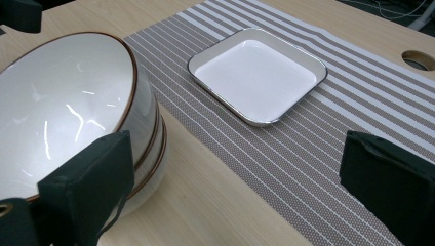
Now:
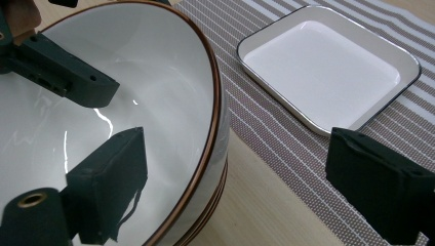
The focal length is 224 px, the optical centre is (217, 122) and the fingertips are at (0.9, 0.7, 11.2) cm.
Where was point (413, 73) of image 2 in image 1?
[323, 74]
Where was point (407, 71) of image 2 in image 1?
[320, 73]
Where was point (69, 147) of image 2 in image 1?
[48, 135]
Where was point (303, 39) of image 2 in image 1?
[244, 54]
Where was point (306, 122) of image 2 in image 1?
[241, 116]
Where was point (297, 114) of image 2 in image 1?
[235, 112]
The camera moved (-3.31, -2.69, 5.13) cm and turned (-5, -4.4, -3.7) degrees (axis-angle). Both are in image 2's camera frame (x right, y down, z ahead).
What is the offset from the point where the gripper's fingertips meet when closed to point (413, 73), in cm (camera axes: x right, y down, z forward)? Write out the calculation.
Same point in image 1: (323, 74)
Lens distortion: small
With the camera's turn undone = (323, 74) rotated by (5, 4.4, 3.7) degrees = (351, 59)
Disparity in x = 351 - 413 = -62 px
Pixels from centre = 351 - 217 = 134 px
Depth = (focal length · move right - pixels from centre · move ahead) / disparity = (224 · (-3.31) - 134 · 5.13) / (-62) = (-741.44 - 687.42) / (-62) = -1428.86 / (-62) = 23.0 cm
Right of the camera ≈ 20.4 cm
Down from the camera ≈ -5.2 cm
From the fingertips = (right, down, depth) - fingertips = (20.4, -5.2, 23.0) - (0.9, 0.7, 11.2) = (19.5, -5.9, 11.8) cm
Would the fingertips close on that exact spot? no
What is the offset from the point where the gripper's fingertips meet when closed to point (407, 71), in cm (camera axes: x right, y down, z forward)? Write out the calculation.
Same point in image 1: (320, 73)
Lens distortion: small
With the camera's turn undone = (320, 73) rotated by (5, 4.4, 3.7) degrees = (348, 57)
Disparity in x = 348 - 407 = -59 px
Pixels from centre = 348 - 217 = 131 px
Depth = (focal length · move right - pixels from centre · move ahead) / disparity = (224 · (-3.31) - 131 · 5.13) / (-59) = (-741.44 - 672.03) / (-59) = -1413.47 / (-59) = 24.0 cm
Right of the camera ≈ 20.7 cm
Down from the camera ≈ -5.6 cm
From the fingertips = (right, down, depth) - fingertips = (20.7, -5.6, 24.0) - (0.9, 0.7, 11.2) = (19.8, -6.3, 12.8) cm
Would the fingertips close on that exact spot? no
